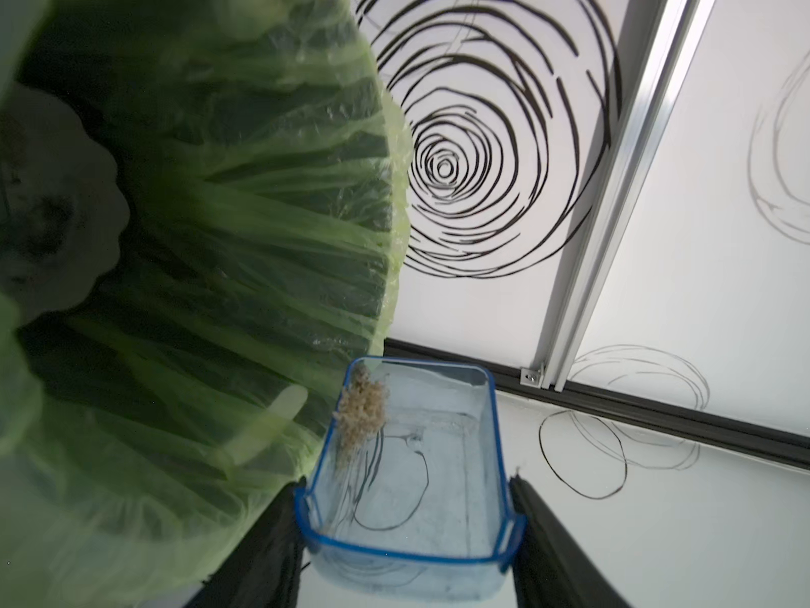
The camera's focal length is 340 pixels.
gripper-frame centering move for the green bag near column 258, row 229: 10.2 centimeters to the left, 2.6 centimeters up.
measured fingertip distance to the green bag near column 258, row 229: 19.6 centimeters.
